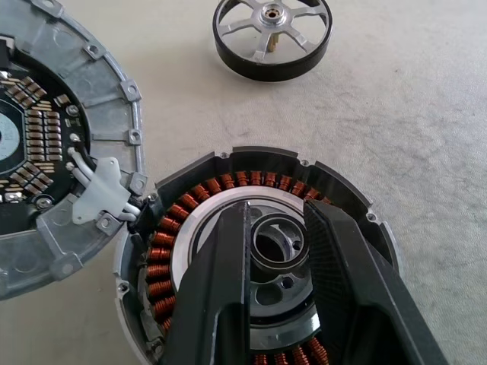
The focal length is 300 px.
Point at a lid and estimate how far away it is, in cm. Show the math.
Position in the image: (65, 87)
Edges: (73, 20), (73, 272)
Size in the image = 272 - 20 = 252 px
Actual size ≈ 8.6 cm
Depth = focal length · actual size / size in the image = 300 · 8.6 / 252 = 10.2 cm
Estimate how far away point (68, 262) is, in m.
0.092
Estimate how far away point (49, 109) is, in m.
0.098
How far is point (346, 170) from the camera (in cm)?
15.9
